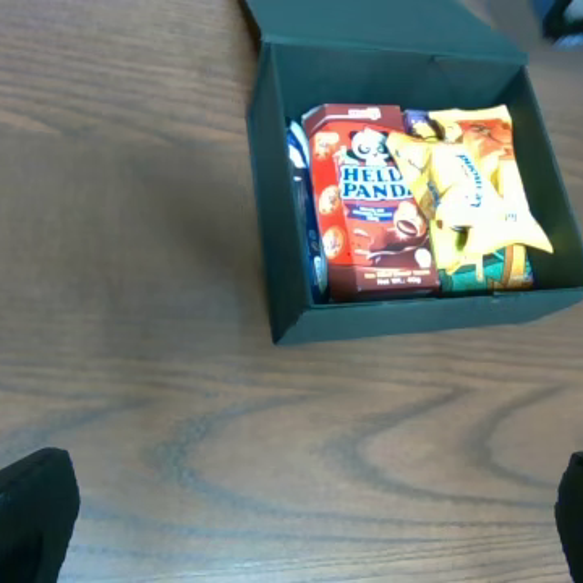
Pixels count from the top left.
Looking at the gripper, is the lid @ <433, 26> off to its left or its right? right
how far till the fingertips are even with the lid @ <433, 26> The lid @ <433, 26> is 14.9 in ahead.
